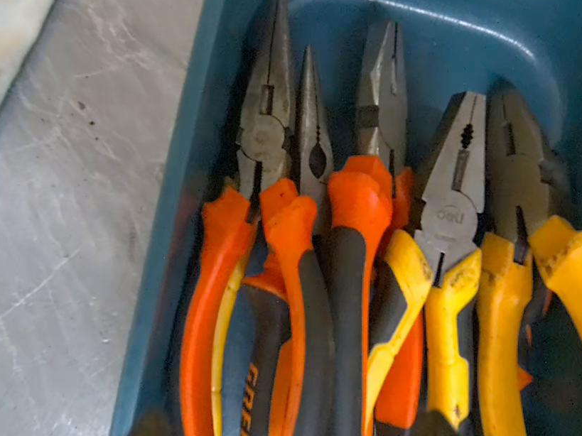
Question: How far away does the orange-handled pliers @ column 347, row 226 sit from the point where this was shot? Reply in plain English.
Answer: Along the camera's viewing axis, the orange-handled pliers @ column 347, row 226 is 16.6 cm out.

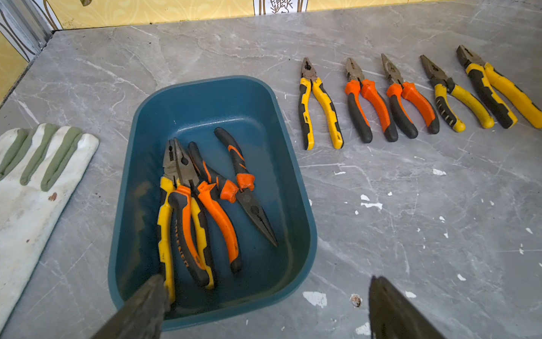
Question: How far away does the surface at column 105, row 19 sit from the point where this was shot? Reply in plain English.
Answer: Along the camera's viewing axis, the surface at column 105, row 19 is 52.3 cm out.

